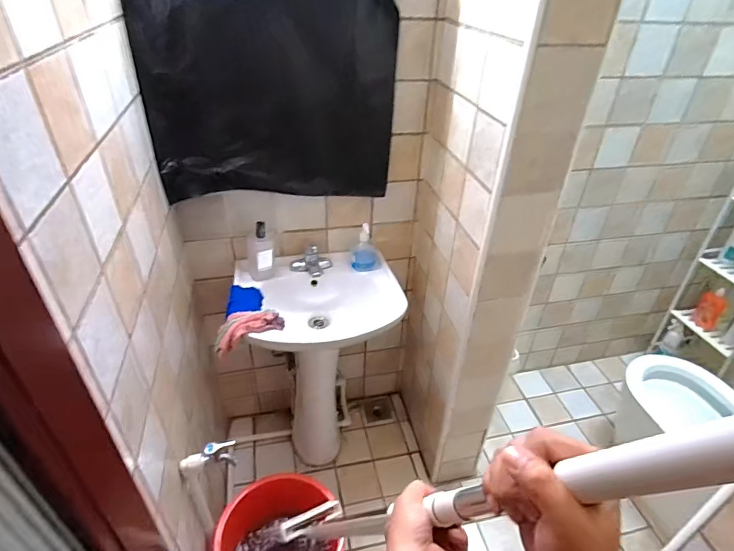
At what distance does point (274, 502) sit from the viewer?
1.342 m

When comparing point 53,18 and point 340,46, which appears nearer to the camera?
point 53,18

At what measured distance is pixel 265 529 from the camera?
1328 millimetres

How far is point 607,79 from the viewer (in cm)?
142.2

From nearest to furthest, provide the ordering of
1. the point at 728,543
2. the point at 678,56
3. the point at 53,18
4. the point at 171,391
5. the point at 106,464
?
1. the point at 106,464
2. the point at 728,543
3. the point at 53,18
4. the point at 171,391
5. the point at 678,56

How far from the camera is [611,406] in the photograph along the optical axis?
78.82 inches

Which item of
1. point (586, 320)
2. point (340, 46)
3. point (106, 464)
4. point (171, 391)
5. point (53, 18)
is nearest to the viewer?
point (106, 464)

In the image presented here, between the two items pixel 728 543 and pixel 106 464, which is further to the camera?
pixel 728 543

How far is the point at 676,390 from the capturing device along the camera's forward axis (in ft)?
5.323

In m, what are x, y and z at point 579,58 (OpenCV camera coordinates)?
(0.414, -0.423, 0.858)

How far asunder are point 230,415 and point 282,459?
10.89 inches

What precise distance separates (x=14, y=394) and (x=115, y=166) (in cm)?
64.9

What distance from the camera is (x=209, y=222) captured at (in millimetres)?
1362

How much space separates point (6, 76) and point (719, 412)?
6.824 feet

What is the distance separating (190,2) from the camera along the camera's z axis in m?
0.956

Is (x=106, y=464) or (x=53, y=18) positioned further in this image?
(x=53, y=18)

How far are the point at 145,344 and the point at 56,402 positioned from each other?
60.3cm

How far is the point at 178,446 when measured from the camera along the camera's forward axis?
1.048m

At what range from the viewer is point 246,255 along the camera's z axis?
4.797ft

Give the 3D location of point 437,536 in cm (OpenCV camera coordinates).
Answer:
(7.3, 26.9, 45.4)

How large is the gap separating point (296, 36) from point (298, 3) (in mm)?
71

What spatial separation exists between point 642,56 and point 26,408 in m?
1.748

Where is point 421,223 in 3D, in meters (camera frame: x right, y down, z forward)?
(0.188, -0.178, 1.507)
